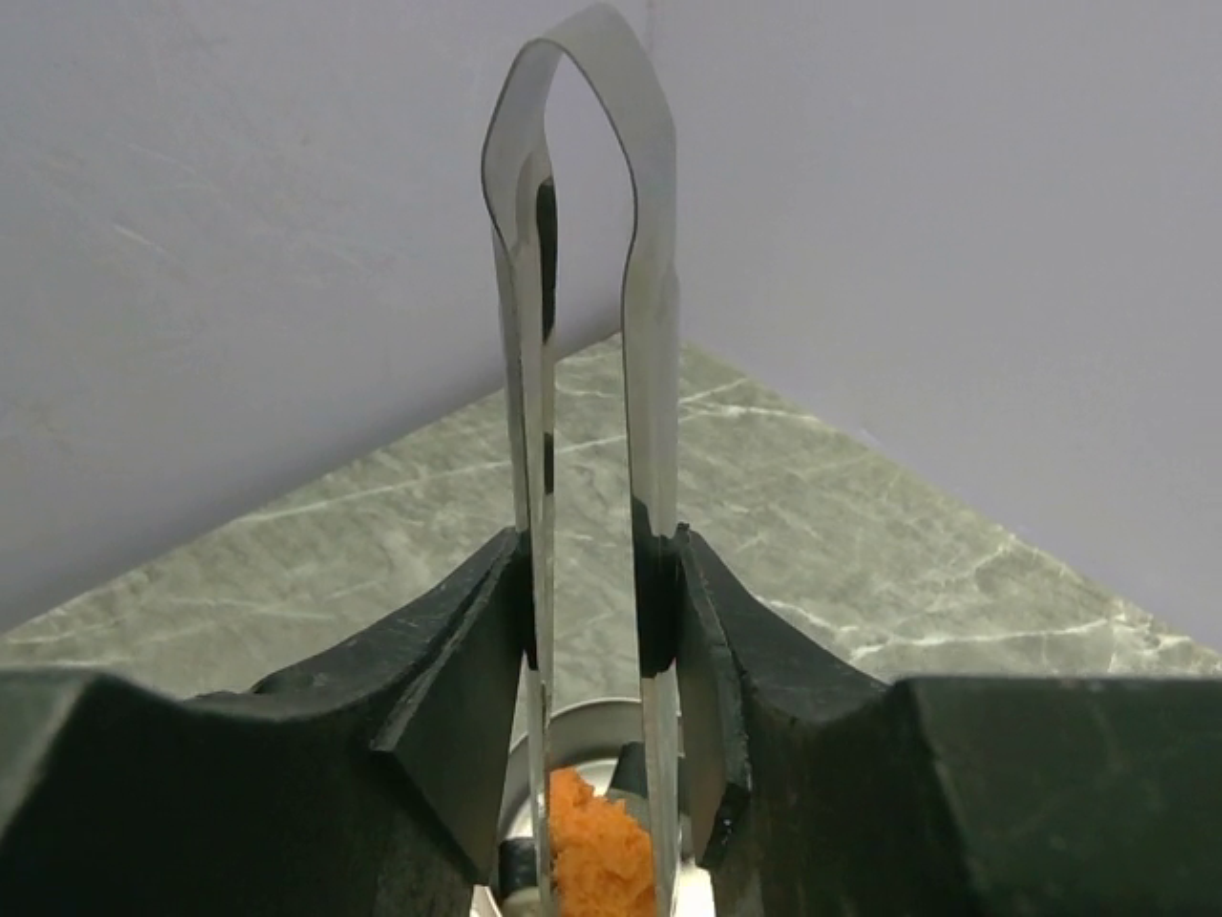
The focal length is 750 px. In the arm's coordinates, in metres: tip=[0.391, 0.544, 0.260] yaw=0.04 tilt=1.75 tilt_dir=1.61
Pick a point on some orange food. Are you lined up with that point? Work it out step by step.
Orange food: pixel (600, 845)
Where the gripper would land, going straight down: (592, 836)
Error right in the image ≈ 0.003 m
Error up in the image ≈ -0.002 m
Image right, in the arm's axes = (cos(yaw), sin(yaw)) = (cos(0.04), sin(0.04)) = (0.999, 0.040)
Image up, in the arm's axes = (-sin(yaw), cos(yaw)) = (-0.040, 0.999)
Move = error right · image right + error up · image up = 0.003 · (0.999, 0.040) + (-0.002) · (-0.040, 0.999) = (0.003, -0.002) m
Goal = tip + move = (0.391, 0.544) + (0.003, -0.002) = (0.394, 0.542) m
Length of the move = √(0.003² + (-0.002)²) = 0.004 m
Lined up (within 0.02 m)? 0.004 < 0.02, so yes
